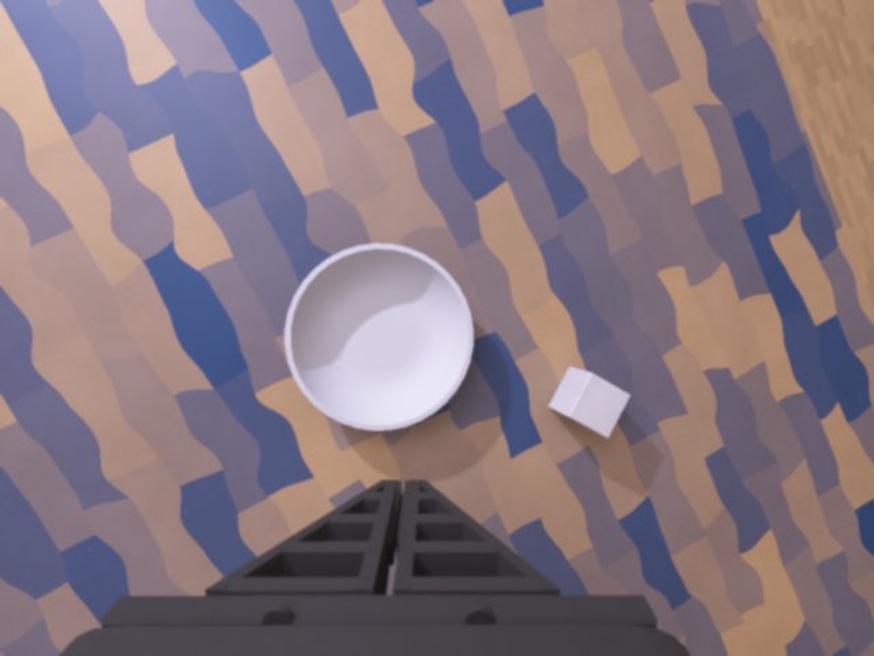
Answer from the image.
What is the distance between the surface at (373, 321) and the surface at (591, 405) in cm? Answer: 14.1
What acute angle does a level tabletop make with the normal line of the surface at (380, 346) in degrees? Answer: 90
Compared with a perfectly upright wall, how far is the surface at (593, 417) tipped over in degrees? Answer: 90
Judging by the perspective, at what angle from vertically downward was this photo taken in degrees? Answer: 9
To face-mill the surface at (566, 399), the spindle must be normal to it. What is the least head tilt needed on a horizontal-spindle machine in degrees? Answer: 0
